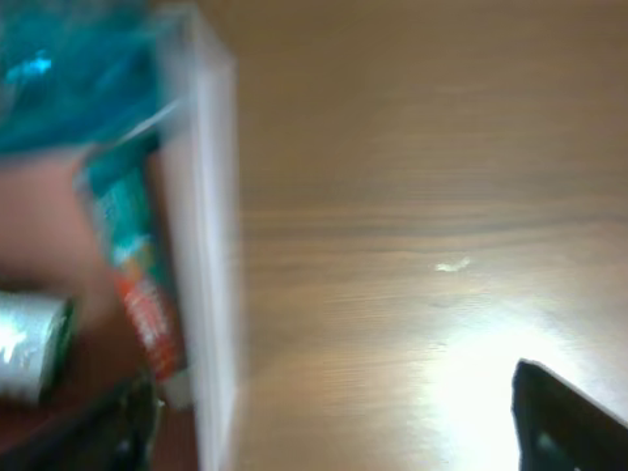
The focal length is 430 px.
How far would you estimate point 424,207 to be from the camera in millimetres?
250

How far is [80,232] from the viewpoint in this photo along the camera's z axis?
0.796 feet

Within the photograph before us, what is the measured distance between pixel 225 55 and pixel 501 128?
16.1cm

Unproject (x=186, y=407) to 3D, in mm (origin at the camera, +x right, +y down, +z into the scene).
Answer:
(-81, 109, 269)

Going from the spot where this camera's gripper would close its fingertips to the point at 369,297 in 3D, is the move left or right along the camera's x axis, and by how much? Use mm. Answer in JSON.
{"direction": "right", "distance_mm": 33}

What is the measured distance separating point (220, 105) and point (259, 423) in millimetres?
198

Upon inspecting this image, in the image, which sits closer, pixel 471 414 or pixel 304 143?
pixel 304 143

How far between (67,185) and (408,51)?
20.3 cm

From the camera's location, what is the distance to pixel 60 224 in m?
0.241

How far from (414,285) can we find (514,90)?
12.7 centimetres

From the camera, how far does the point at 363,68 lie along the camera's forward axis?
9.12 inches

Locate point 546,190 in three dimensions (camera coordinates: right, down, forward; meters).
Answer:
(0.140, -0.027, 0.252)

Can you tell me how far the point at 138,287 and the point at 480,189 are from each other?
0.691 feet

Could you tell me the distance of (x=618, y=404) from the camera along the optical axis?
0.287 meters

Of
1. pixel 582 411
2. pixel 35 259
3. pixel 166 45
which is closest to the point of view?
pixel 582 411

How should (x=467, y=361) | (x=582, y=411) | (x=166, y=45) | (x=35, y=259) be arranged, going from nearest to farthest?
1. (x=582, y=411)
2. (x=166, y=45)
3. (x=35, y=259)
4. (x=467, y=361)

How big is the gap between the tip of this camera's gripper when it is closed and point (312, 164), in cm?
16.5

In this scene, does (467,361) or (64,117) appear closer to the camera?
(64,117)

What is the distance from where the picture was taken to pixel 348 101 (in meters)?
0.235

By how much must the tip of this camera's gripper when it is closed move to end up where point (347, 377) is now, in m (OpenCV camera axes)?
(0.020, 0.056, 0.176)

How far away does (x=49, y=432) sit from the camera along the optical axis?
0.064 m

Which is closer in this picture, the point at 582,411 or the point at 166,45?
the point at 582,411

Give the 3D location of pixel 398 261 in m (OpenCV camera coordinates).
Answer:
(0.051, 0.015, 0.256)

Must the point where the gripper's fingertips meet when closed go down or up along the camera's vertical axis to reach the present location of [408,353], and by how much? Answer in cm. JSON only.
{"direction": "down", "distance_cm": 4.1}

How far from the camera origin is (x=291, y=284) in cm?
25.6

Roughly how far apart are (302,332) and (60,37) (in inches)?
8.26

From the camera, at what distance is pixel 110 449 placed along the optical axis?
7.5 cm
